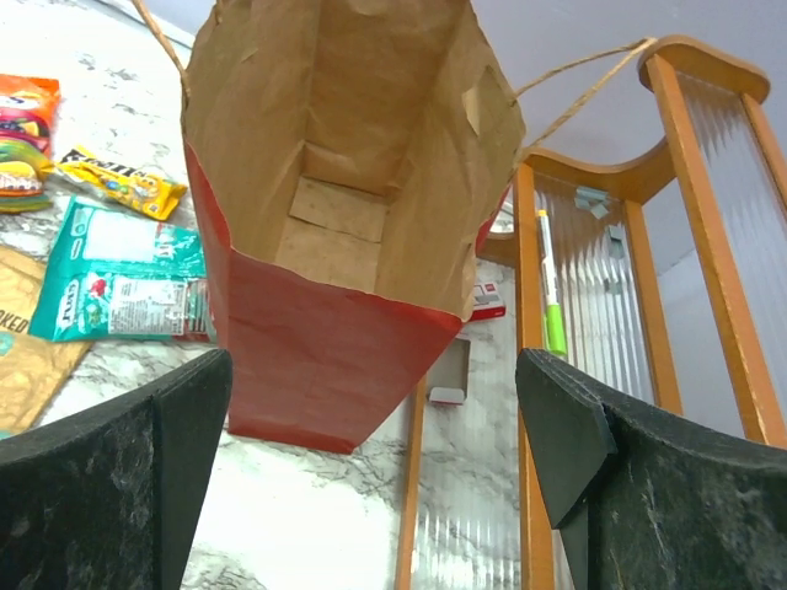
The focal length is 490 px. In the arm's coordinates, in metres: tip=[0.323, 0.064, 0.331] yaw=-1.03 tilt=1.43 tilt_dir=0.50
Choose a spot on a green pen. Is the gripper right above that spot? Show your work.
Green pen: at (553, 318)
Going straight down, the gripper lands at: (274, 504)
Gap right in the image ≈ 0.189 m
Gap up in the image ≈ 0.120 m
Image right, in the arm's axes = (cos(yaw), sin(yaw)) = (cos(-1.03), sin(-1.03)) = (0.515, -0.857)
Image up, in the arm's axes = (-sin(yaw), cos(yaw)) = (0.857, 0.515)
Move = gap right * image right + gap up * image up = 0.189 * (0.515, -0.857) + 0.120 * (0.857, 0.515) = (0.200, -0.100) m
Goal = tip + move = (0.323, 0.064) + (0.200, -0.100) = (0.523, -0.036) m
Distance to move = sqrt(0.200^2 + (-0.100)^2) = 0.224 m
Lined up (within 0.02 m)? 0.224 >= 0.02, so no
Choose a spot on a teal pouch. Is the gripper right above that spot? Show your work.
Teal pouch: at (127, 275)
Going straight down, the gripper lands at: (274, 504)
Gap right in the image ≈ -0.152 m
Gap up in the image ≈ 0.179 m
Image right, in the arm's axes = (cos(yaw), sin(yaw)) = (cos(-1.03), sin(-1.03)) = (0.515, -0.857)
Image up, in the arm's axes = (-sin(yaw), cos(yaw)) = (0.857, 0.515)
Move = gap right * image right + gap up * image up = -0.152 * (0.515, -0.857) + 0.179 * (0.857, 0.515) = (0.075, 0.222) m
Goal = tip + move = (0.323, 0.064) + (0.075, 0.222) = (0.398, 0.286) m
Distance to move = sqrt(0.075^2 + 0.222^2) = 0.234 m
Lined up (within 0.02 m)? 0.234 >= 0.02, so no
